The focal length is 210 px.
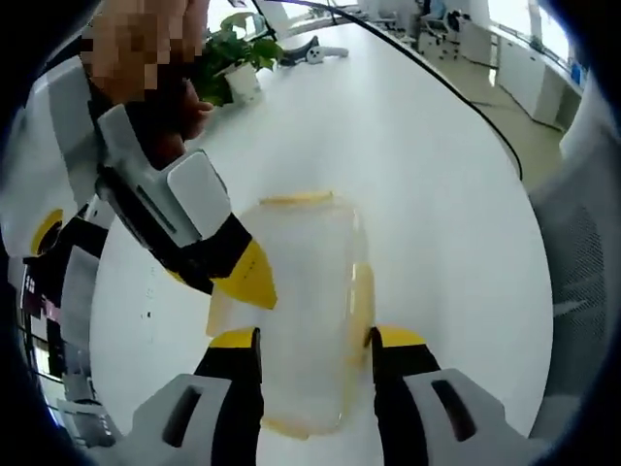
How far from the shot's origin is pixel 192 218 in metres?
0.064

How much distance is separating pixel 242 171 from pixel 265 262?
0.862ft

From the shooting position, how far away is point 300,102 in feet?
1.219

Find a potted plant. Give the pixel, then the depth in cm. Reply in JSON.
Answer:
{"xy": [238, 64], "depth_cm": 36.1}

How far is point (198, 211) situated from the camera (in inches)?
2.58

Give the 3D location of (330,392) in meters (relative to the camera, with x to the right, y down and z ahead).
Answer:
(0.014, 0.149, 0.151)

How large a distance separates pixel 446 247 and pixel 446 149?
14.5cm

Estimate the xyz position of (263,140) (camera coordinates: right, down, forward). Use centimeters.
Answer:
(-9.5, -17.1, 34.0)

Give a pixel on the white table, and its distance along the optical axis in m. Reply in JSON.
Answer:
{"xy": [437, 195], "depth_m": 0.203}

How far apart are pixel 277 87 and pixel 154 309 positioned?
1.934 ft

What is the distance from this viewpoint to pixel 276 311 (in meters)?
0.202

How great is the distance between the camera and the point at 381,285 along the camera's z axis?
18.4 centimetres

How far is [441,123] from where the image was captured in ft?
0.802

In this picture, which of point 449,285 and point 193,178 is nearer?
point 193,178

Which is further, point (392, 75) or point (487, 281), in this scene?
point (392, 75)

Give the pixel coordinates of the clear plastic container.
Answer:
(296, 291)

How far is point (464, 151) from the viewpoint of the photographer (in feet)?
0.699

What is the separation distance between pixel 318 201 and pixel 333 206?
0.020 m

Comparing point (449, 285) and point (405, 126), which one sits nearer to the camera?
point (449, 285)

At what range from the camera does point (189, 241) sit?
7.1 cm
